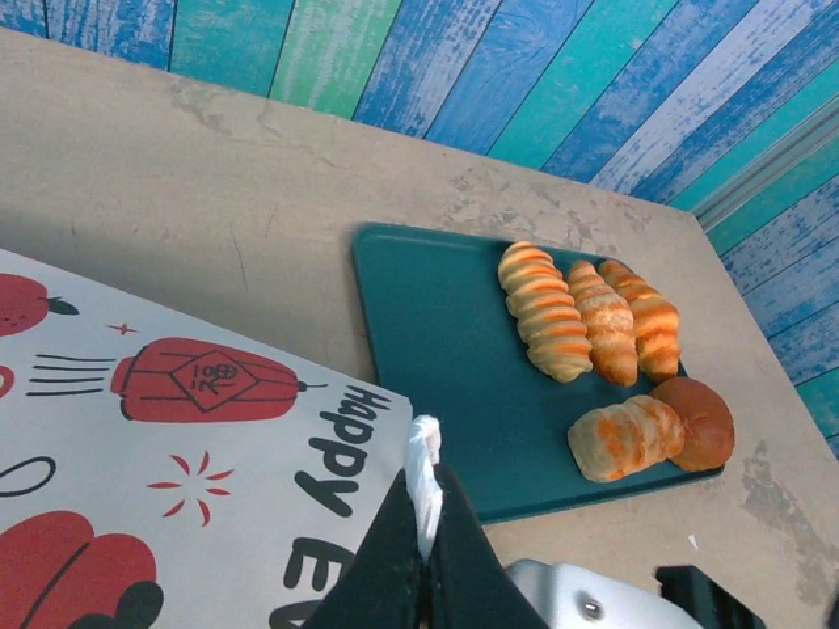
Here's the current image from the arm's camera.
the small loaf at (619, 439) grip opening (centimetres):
6
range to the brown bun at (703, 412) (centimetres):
48
